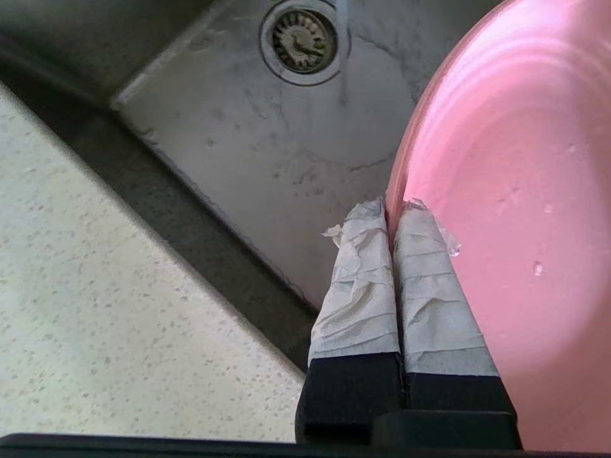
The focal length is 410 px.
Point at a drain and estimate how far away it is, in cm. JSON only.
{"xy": [297, 30], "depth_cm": 57.6}
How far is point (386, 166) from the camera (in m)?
0.574
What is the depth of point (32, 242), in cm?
30.0
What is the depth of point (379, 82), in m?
0.583
